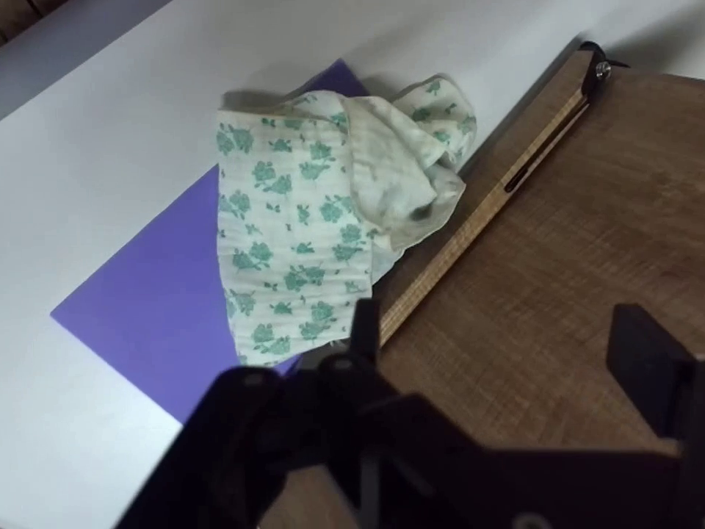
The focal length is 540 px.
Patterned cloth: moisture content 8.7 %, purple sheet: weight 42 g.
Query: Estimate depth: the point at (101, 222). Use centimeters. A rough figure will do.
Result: 37 centimeters
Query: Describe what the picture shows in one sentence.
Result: A white cloth with a green floral print lies partly crumpled over a purple sheet on a white surface, beside a brown wooden object, with dark gripper parts in the foreground.
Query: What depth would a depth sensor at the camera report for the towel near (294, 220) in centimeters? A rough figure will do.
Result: 38 centimeters
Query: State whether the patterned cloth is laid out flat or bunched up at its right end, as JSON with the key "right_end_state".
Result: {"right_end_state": "bunched up"}
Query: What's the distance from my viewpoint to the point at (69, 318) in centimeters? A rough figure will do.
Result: 38 centimeters
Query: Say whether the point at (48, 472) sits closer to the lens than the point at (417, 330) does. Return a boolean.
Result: false
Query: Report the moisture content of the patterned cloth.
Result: 8.7 %
